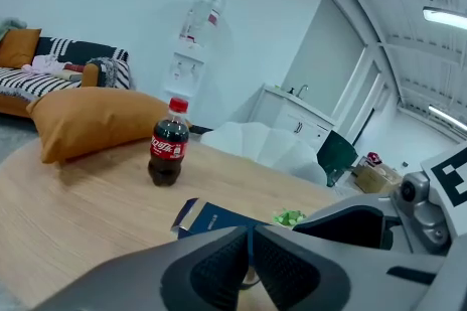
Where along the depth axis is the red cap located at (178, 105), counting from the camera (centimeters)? about 20.9 centimeters
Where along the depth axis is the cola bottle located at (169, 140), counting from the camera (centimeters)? about 21.6 centimeters
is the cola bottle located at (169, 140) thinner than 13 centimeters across yes
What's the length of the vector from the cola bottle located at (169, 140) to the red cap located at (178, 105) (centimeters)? about 5.5 centimeters
